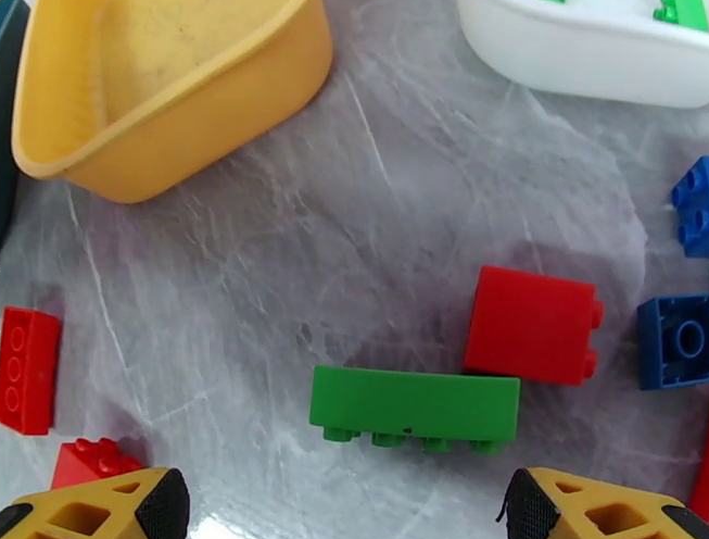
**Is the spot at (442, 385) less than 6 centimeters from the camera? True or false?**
false

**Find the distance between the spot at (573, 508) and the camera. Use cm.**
It's about 6.9 centimeters away.

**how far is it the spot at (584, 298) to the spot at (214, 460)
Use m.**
0.152 meters or so.

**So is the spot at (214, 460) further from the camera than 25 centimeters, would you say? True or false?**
false

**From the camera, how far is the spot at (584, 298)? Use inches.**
It's roughly 5.0 inches from the lens.

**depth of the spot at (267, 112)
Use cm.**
The depth is 18.3 centimeters.

